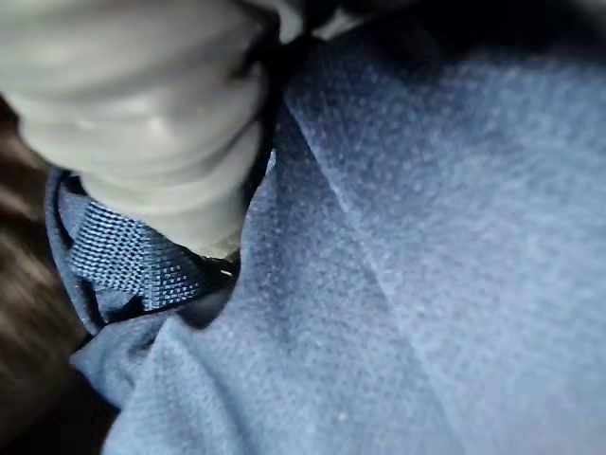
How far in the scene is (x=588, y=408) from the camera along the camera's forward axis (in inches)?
1.80

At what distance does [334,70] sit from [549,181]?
45mm

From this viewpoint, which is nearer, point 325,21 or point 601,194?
point 601,194

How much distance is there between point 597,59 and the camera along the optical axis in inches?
1.85

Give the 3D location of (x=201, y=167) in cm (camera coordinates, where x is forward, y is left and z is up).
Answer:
(6.7, 2.0, 1.7)

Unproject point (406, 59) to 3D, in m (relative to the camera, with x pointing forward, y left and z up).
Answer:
(0.058, -0.023, 0.035)

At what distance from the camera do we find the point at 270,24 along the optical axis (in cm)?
5.8

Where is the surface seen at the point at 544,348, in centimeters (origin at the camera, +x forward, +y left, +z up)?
(4.8, -4.1, -1.7)

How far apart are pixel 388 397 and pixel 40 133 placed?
89 mm

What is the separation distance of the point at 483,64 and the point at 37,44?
0.241 ft

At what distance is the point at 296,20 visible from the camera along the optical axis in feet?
0.199

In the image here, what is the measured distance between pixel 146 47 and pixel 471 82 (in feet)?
0.184

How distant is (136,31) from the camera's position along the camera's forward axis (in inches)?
1.84

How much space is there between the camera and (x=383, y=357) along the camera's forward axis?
6.1 centimetres

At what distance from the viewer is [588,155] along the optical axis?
4.7cm

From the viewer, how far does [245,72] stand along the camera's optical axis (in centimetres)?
6.3

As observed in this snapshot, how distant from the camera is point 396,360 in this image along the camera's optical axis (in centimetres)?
6.1
